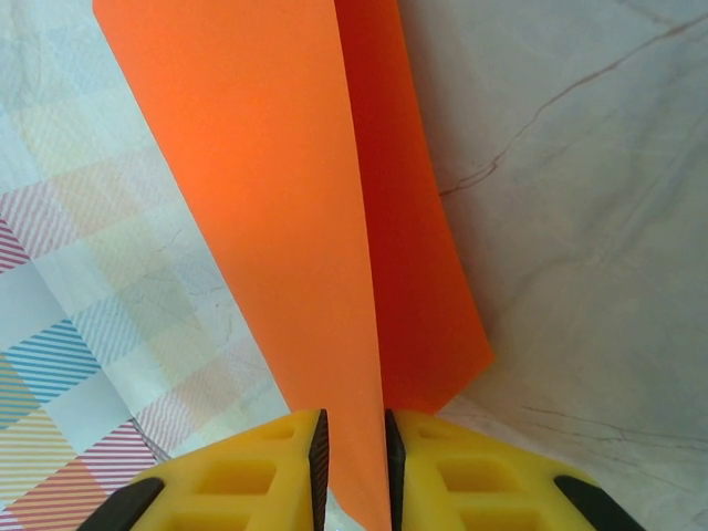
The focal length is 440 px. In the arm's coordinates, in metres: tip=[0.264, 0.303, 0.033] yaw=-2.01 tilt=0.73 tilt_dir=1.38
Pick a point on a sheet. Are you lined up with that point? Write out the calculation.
Sheet: at (288, 200)
Spot straight below the gripper: (394, 390)
Gap right in the image ~ -0.035 m
Gap up in the image ~ 0.037 m
Image right, in the arm's axes = (cos(yaw), sin(yaw)) = (cos(-2.01), sin(-2.01)) = (-0.425, -0.905)
Image up, in the arm's axes = (-sin(yaw), cos(yaw)) = (0.905, -0.425)
Move = gap right * image right + gap up * image up = -0.035 * (-0.425, -0.905) + 0.037 * (0.905, -0.425) = (0.048, 0.016) m
Goal = tip + move = (0.264, 0.303) + (0.048, 0.016) = (0.312, 0.319) m
Length of the move = sqrt(0.048**2 + 0.016**2) = 0.051 m
Lined up (within 0.02 m)? 0.051 >= 0.02, so no
